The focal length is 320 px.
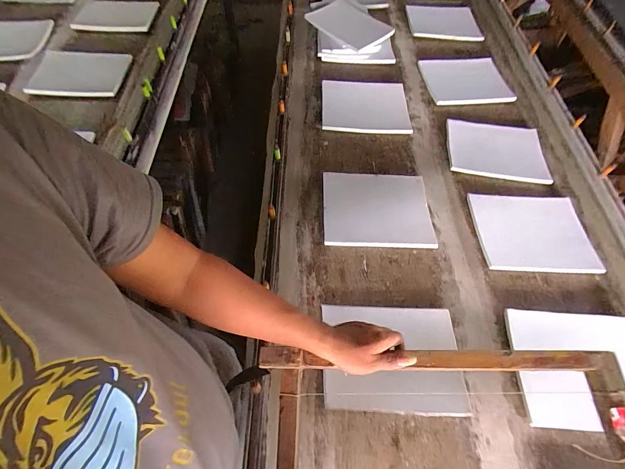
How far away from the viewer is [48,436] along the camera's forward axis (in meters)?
0.224

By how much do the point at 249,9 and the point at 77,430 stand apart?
2395 millimetres

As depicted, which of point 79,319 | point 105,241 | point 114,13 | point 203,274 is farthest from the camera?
point 114,13

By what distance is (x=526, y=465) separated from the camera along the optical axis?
56.3 cm

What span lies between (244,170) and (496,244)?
4.136 feet

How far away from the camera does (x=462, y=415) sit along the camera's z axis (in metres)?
0.588

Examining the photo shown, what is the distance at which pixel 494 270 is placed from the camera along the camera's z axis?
2.447 ft

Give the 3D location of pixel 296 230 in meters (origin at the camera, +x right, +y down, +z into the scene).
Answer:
(-0.039, -0.010, 0.784)

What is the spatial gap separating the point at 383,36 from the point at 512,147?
1.756 feet

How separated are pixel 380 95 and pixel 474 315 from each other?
2.295 ft

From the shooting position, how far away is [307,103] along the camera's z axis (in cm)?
99.8

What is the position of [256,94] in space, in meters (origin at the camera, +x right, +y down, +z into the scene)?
(-0.267, -0.672, 1.556)

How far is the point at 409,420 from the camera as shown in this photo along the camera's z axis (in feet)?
1.947

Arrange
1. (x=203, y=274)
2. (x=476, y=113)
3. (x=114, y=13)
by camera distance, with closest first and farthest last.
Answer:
(x=203, y=274), (x=476, y=113), (x=114, y=13)

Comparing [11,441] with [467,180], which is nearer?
[11,441]

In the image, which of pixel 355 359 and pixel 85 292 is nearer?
pixel 85 292

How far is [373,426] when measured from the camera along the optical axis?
588mm

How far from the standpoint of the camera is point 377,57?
1.073 m

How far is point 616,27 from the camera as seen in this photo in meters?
1.142

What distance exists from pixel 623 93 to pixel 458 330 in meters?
1.201

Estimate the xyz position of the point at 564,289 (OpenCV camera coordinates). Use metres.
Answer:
(0.569, 0.124, 0.730)

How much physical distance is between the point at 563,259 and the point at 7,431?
961 millimetres

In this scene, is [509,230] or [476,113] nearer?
[509,230]
